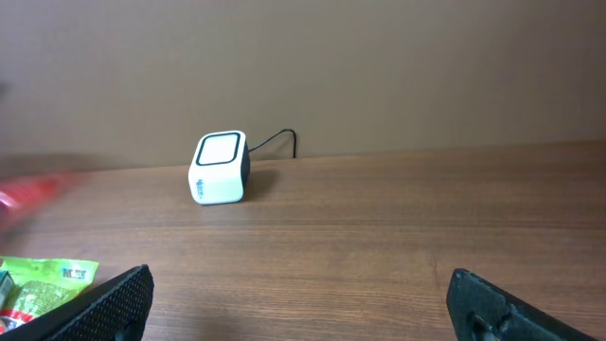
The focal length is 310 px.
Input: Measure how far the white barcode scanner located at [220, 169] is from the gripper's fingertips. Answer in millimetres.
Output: About 423 millimetres straight-line.
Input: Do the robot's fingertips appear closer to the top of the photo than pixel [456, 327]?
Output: Yes.
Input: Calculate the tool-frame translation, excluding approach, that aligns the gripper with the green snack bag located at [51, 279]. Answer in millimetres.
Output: Move the gripper 298 millimetres left and 200 millimetres down.
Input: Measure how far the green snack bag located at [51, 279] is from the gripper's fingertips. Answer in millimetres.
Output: About 412 millimetres straight-line.
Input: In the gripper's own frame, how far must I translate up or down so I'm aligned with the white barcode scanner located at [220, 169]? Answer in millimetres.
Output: Move the gripper 134 millimetres down.
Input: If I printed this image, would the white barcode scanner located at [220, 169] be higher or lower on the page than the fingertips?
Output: In the image, the white barcode scanner located at [220, 169] appears higher than the fingertips.
